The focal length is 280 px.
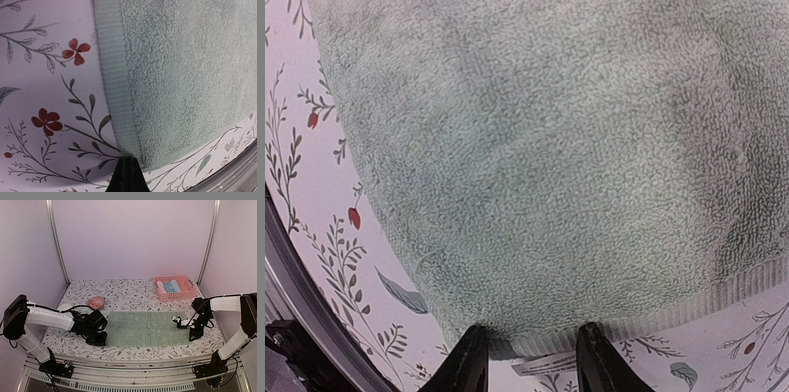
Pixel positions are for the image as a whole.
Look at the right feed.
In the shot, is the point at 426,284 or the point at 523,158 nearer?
the point at 523,158

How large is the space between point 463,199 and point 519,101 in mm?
34

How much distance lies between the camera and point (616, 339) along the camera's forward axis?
0.091m

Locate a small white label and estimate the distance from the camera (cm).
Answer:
(539,365), 10.1 cm

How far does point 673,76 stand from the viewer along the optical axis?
6.4cm

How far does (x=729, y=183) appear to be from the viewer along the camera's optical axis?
0.224ft

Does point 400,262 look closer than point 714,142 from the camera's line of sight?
No

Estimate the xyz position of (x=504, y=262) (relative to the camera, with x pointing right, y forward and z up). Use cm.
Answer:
(-0.7, 8.8, -2.2)

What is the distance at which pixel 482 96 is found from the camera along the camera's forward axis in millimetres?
74

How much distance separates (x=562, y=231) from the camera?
0.267 ft

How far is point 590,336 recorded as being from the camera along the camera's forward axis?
0.267ft

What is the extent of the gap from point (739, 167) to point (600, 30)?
2.23 inches

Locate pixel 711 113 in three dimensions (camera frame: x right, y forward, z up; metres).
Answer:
(0.051, 0.064, 0.022)

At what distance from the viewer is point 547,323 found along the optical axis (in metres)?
0.092

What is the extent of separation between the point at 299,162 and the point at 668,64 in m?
0.143

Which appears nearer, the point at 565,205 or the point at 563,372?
the point at 565,205

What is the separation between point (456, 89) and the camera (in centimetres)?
7.5

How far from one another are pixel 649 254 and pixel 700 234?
0.017 metres
